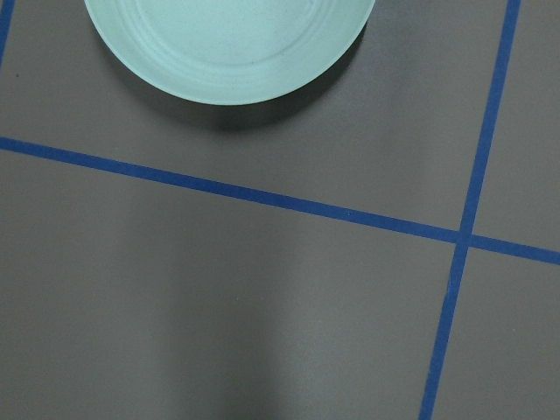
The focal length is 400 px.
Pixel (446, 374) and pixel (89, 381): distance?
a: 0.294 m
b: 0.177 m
a

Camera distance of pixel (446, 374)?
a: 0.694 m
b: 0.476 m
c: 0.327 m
c

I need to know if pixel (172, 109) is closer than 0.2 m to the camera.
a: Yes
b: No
b

